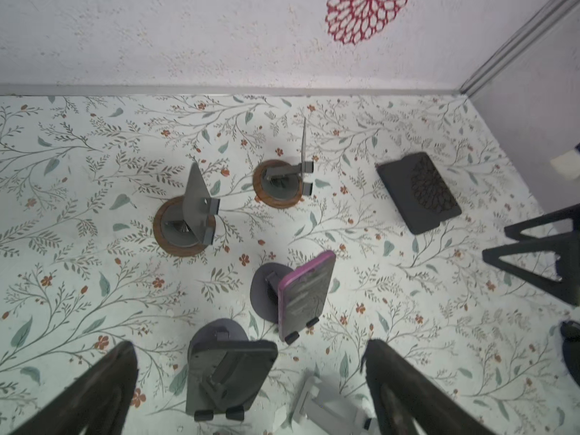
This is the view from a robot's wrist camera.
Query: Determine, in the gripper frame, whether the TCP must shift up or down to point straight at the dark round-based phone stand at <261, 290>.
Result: down
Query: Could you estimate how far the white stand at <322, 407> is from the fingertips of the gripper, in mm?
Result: 273 millimeters
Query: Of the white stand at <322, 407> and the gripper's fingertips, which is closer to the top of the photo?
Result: the gripper's fingertips
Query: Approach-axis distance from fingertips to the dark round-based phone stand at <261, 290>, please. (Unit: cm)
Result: 21.8 centimeters
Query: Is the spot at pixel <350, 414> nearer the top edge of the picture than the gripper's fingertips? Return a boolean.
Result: false
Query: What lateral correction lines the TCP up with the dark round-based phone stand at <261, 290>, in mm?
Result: 14 millimeters to the right
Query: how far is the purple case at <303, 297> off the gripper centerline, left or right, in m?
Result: 0.058 meters to the right
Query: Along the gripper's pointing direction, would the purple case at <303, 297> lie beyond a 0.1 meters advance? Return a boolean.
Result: true
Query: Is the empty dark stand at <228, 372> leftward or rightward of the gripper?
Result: left
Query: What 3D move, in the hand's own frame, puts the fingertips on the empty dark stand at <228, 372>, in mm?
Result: 20 millimeters to the left; 118 millimeters down; 69 millimeters forward
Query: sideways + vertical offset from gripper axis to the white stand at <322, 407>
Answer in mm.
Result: 86 millimeters to the right; 238 millimeters down
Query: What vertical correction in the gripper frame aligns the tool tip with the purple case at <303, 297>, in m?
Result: 0.112 meters down
